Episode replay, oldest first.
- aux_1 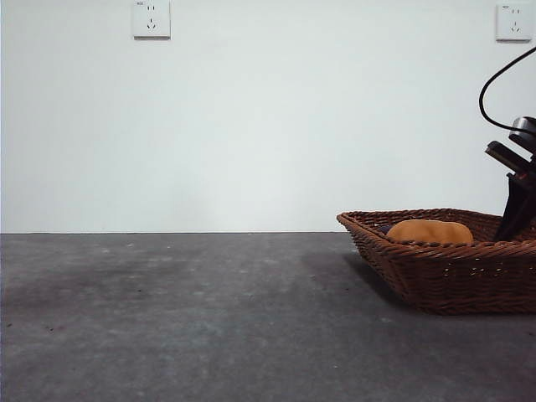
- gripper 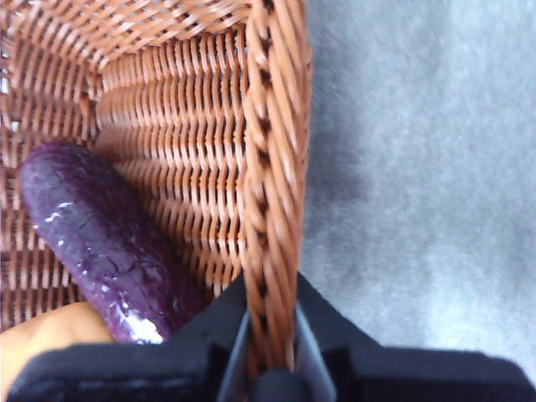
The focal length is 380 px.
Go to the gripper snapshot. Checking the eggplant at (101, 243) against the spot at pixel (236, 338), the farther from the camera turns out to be the eggplant at (101, 243).
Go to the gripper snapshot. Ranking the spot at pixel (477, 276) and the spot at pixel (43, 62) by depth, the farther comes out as the spot at pixel (43, 62).
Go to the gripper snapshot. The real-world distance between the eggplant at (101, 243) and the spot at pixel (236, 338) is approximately 9.9cm.
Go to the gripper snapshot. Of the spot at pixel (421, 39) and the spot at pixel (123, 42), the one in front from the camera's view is the spot at pixel (421, 39).
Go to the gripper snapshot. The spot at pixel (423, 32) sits 15.8cm from the camera.
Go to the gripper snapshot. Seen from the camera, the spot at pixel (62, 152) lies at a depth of 17.6cm.
